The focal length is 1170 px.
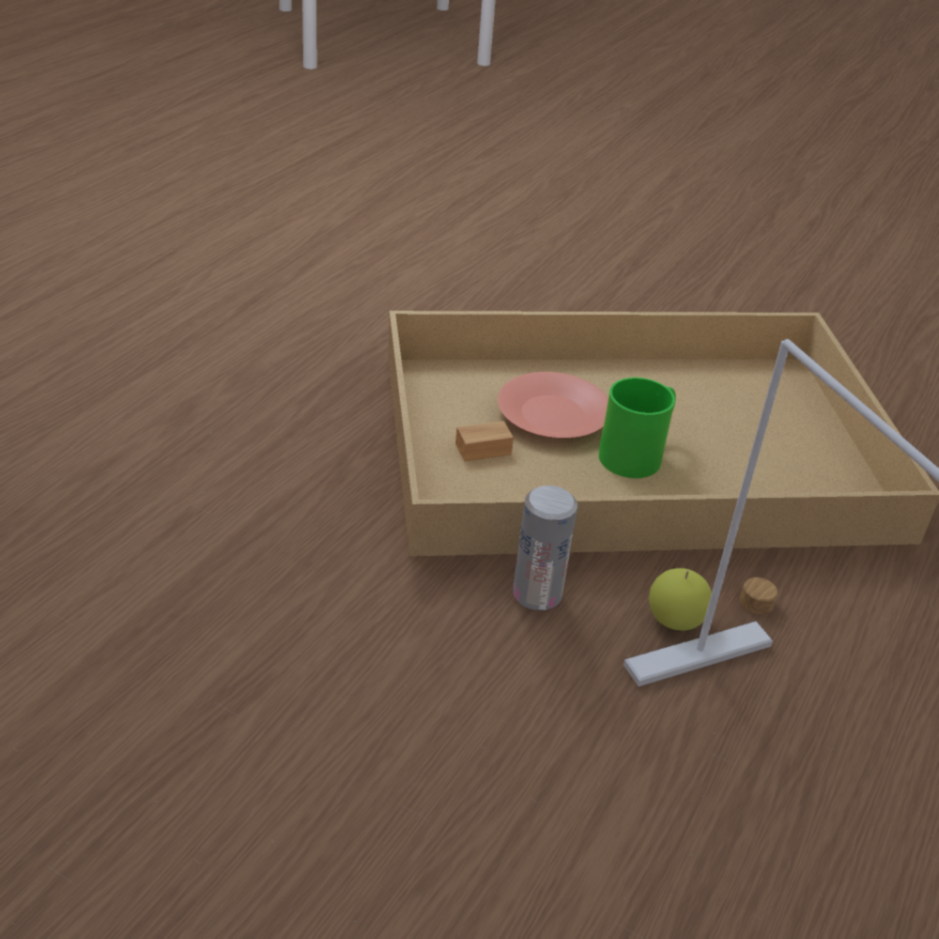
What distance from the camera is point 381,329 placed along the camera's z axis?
1.663 meters

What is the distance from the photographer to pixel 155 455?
1.400 metres

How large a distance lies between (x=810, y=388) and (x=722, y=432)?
0.185m

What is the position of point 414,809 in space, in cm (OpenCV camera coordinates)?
(-4.8, 30.0, 103.4)

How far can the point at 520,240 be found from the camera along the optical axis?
190.9cm

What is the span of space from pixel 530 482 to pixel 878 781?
0.519 m

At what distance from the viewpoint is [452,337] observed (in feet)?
5.204

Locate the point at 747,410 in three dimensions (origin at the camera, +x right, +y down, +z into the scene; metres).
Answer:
(0.371, -0.078, 1.562)

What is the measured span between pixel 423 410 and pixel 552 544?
0.390 m

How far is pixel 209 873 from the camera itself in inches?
38.20

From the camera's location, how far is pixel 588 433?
146.2 centimetres

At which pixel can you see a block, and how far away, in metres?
(484, 440), 1.420 metres

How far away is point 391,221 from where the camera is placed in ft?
6.334

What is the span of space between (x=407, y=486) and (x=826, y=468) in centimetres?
54.3

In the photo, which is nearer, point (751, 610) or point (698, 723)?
point (698, 723)

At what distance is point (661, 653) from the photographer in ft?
3.900

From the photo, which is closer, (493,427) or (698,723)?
(698,723)

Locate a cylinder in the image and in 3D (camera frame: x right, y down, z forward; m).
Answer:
[758, 595], at (0.308, 0.135, 1.250)

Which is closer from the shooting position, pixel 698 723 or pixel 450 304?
pixel 698 723
